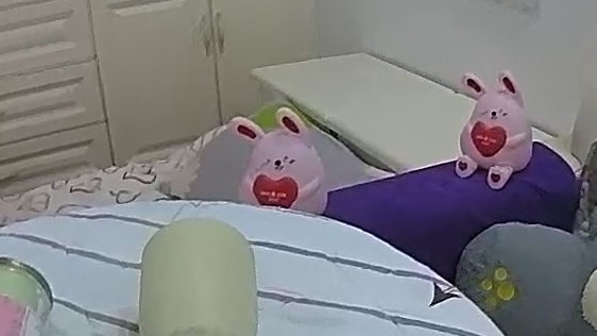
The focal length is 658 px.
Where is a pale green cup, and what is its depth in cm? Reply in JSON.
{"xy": [192, 313], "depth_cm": 36.7}
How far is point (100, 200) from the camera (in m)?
1.609
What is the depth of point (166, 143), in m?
2.246
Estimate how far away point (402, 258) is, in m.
0.509
